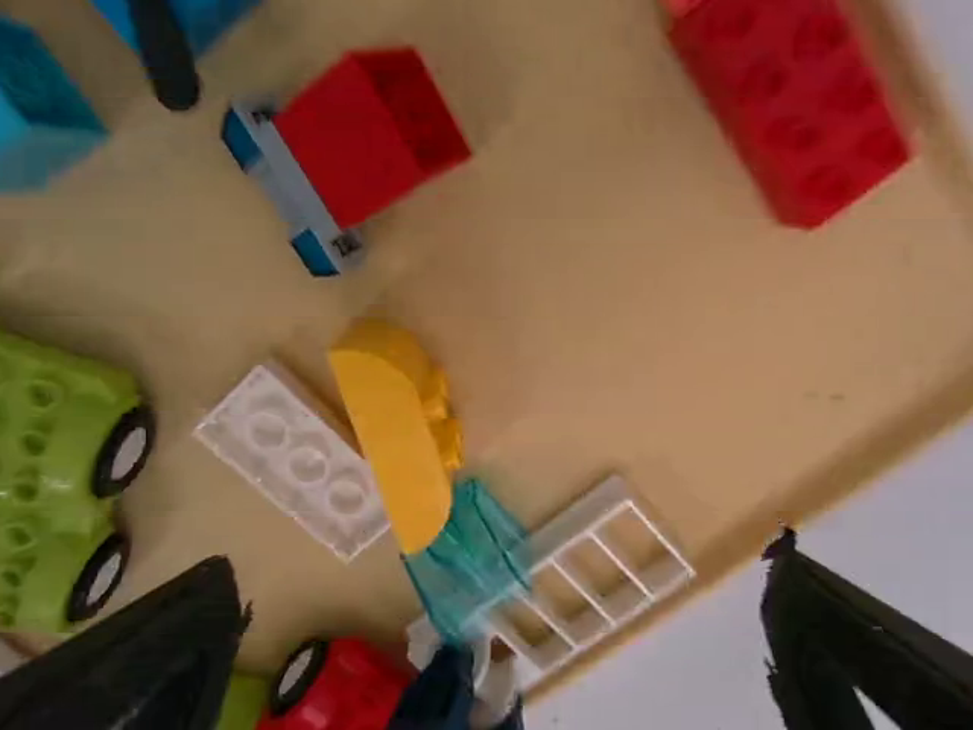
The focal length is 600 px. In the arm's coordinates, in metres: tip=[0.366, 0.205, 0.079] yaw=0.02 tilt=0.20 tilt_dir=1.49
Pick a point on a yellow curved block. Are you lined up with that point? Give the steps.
Yellow curved block: pixel (393, 441)
Going straight down, the gripper lands at: (494, 398)
Gap right in the picture ≈ -0.028 m
Gap up in the picture ≈ -0.002 m
Picture right, in the arm's axes = (cos(yaw), sin(yaw)) = (cos(0.02), sin(0.02)) = (1.000, 0.020)
Picture up, in the arm's axes = (-sin(yaw), cos(yaw)) = (-0.020, 1.000)
Move = gap right * picture right + gap up * picture up = -0.028 * (1.000, 0.020) + (-0.002) * (-0.020, 1.000) = (-0.028, -0.003) m
New position = tip + move = (0.366, 0.205) + (-0.028, -0.003) = (0.338, 0.202) m
Length of the move = sqrt((-0.028)^2 + (-0.003)^2) = 0.028 m
Lined up (within 0.02 m)? 0.028 >= 0.02, so no
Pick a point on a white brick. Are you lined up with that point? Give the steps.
White brick: pixel (298, 460)
Going straight down, the gripper lands at: (494, 398)
Gap right in the picture ≈ -0.061 m
Gap up in the picture ≈ -0.016 m
Picture right, in the arm's axes = (cos(yaw), sin(yaw)) = (cos(0.02), sin(0.02)) = (1.000, 0.020)
Picture up, in the arm's axes = (-sin(yaw), cos(yaw)) = (-0.020, 1.000)
Move = gap right * picture right + gap up * picture up = -0.061 * (1.000, 0.020) + (-0.016) * (-0.020, 1.000) = (-0.061, -0.017) m
New position = tip + move = (0.366, 0.205) + (-0.061, -0.017) = (0.305, 0.188) m
Length of the move = sqrt((-0.061)^2 + (-0.017)^2) = 0.063 m
Lined up (within 0.02 m)? 0.063 >= 0.02, so no
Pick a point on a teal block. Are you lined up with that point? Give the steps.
Teal block: pixel (472, 566)
Going straight down, the gripper lands at: (494, 398)
Gap right in the picture ≈ -0.008 m
Gap up in the picture ≈ -0.050 m
Picture right, in the arm's axes = (cos(yaw), sin(yaw)) = (cos(0.02), sin(0.02)) = (1.000, 0.020)
Picture up, in the arm's axes = (-sin(yaw), cos(yaw)) = (-0.020, 1.000)
Move = gap right * picture right + gap up * picture up = -0.008 * (1.000, 0.020) + (-0.050) * (-0.020, 1.000) = (-0.007, -0.050) m
New position = tip + move = (0.366, 0.205) + (-0.007, -0.050) = (0.359, 0.155) m
Length of the move = sqrt((-0.007)^2 + (-0.050)^2) = 0.050 m
Lined up (within 0.02 m)? 0.050 >= 0.02, so no
